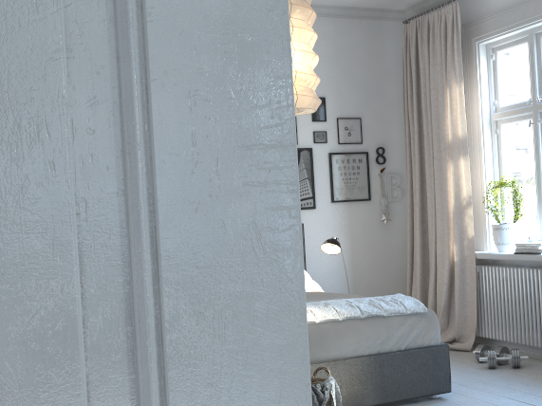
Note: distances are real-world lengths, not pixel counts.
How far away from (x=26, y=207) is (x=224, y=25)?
211 mm

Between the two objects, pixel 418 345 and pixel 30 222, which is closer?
pixel 30 222

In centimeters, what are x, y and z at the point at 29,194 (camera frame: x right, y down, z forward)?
(-17, -1, 63)

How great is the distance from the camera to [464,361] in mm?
5895

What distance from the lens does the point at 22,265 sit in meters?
0.62

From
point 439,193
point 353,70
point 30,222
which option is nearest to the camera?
point 30,222

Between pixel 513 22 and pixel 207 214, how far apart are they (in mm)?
5712

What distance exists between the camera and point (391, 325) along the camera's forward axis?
15.3ft

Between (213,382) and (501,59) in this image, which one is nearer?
(213,382)

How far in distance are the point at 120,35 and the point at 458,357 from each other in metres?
5.77

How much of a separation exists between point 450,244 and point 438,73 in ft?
4.35

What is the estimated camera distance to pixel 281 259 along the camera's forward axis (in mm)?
696

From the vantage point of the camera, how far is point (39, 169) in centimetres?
63

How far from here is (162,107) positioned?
665 millimetres

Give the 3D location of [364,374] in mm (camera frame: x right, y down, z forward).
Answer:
(518, 945, 4602)

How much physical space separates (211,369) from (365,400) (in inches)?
161

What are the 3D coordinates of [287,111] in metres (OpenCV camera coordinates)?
(0.01, -0.08, 0.70)

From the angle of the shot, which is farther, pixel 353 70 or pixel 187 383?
pixel 353 70

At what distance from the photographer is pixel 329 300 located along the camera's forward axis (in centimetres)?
492

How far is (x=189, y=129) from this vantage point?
673 millimetres

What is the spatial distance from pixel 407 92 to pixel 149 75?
21.1 ft

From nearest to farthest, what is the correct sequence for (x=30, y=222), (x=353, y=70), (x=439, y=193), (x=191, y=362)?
(x=30, y=222), (x=191, y=362), (x=439, y=193), (x=353, y=70)

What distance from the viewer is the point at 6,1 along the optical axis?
63cm
